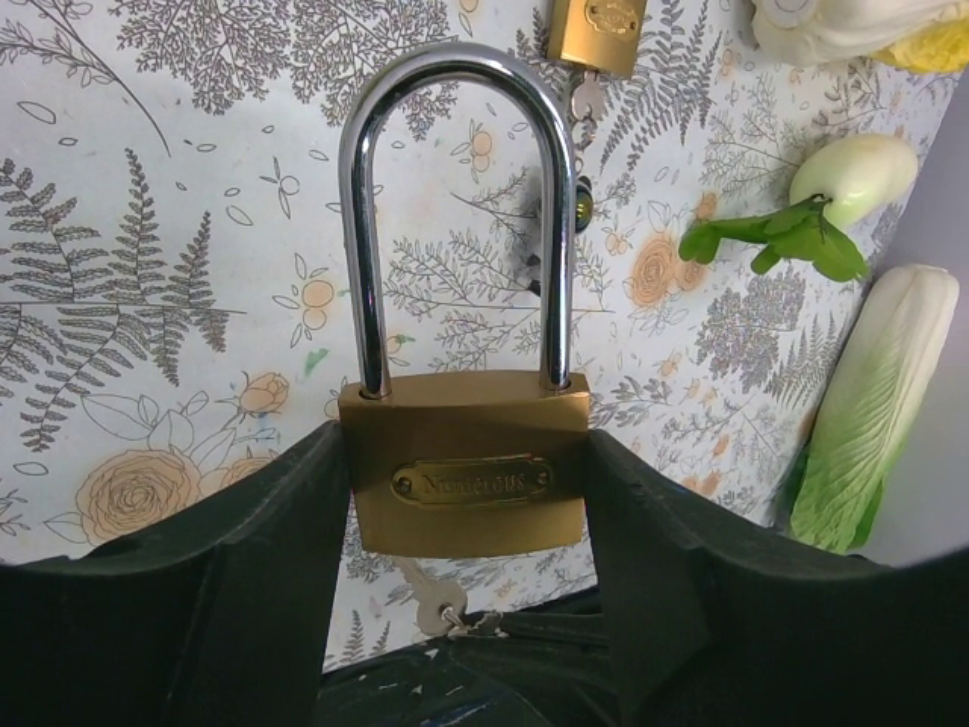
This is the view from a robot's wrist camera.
What size is the brass padlock @ (x=465, y=458) along its longest edge, in inches? No need to be exact.
around 4 inches
Check whether the width of the brass padlock @ (x=465, y=458) is under 1.4 inches.
no
Give me the depth of the brass padlock @ (x=465, y=458). Give it in inches. No need to be exact.
around 5 inches
